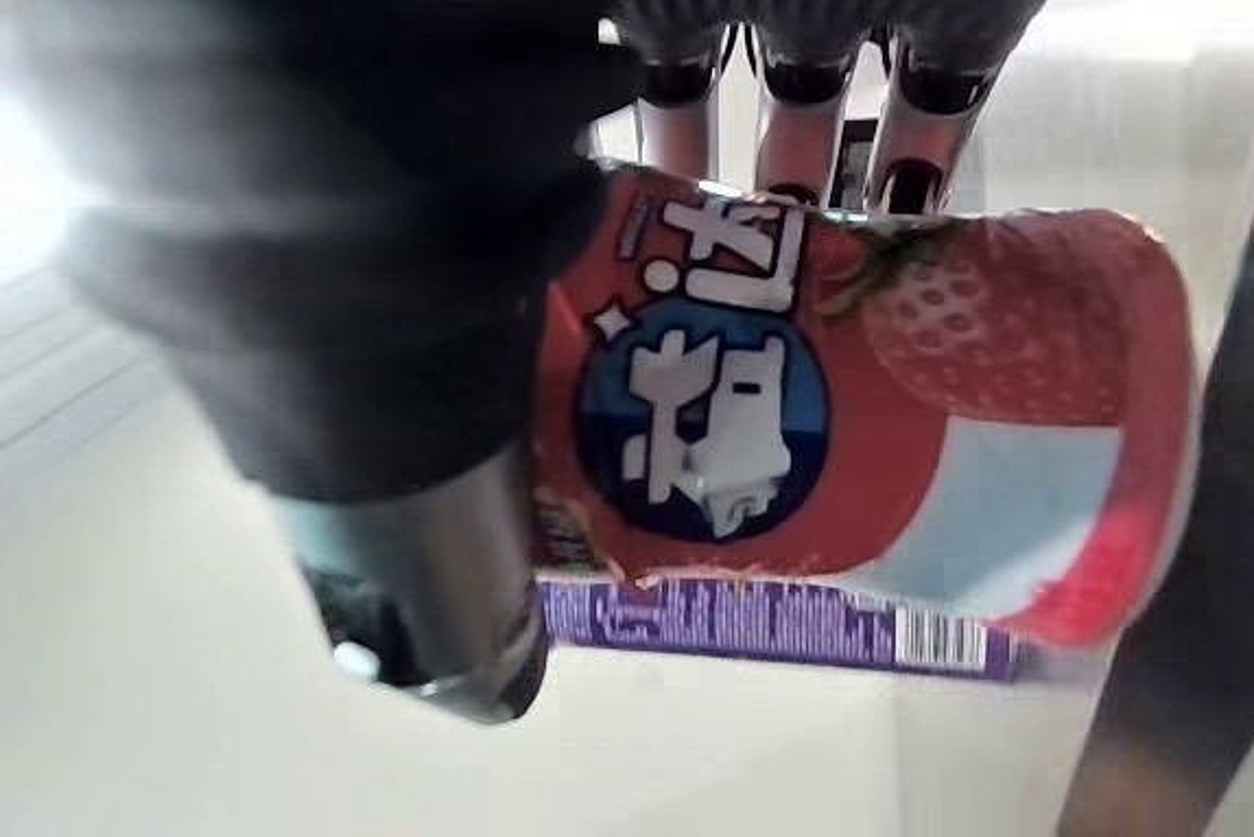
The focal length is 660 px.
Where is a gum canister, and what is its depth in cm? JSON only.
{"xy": [874, 422], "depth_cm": 8.2}
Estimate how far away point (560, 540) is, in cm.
8.6
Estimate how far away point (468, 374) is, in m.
0.060
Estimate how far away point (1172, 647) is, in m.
0.149
